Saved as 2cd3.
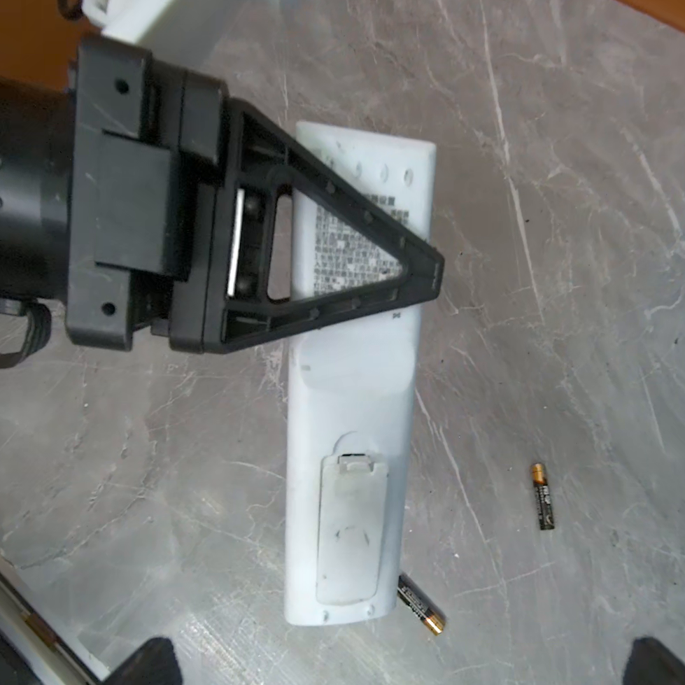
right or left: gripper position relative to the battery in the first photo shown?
Left.

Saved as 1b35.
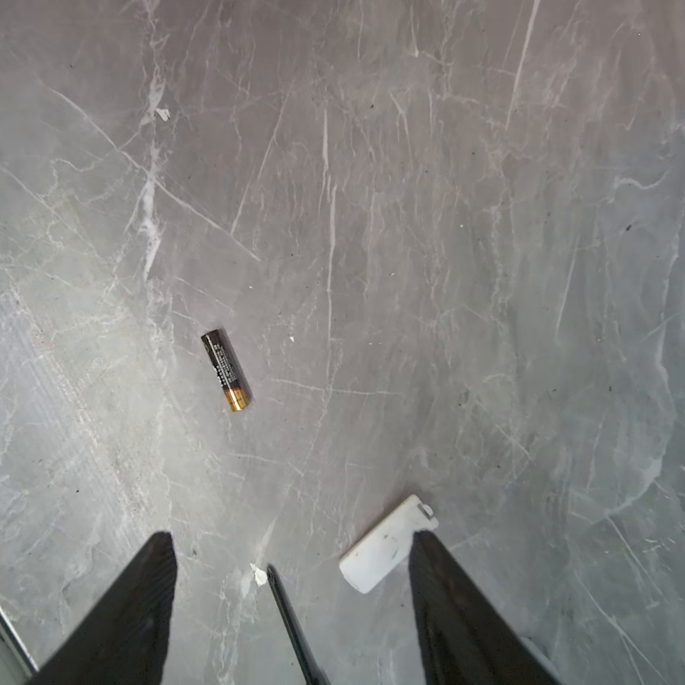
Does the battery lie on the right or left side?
Left.

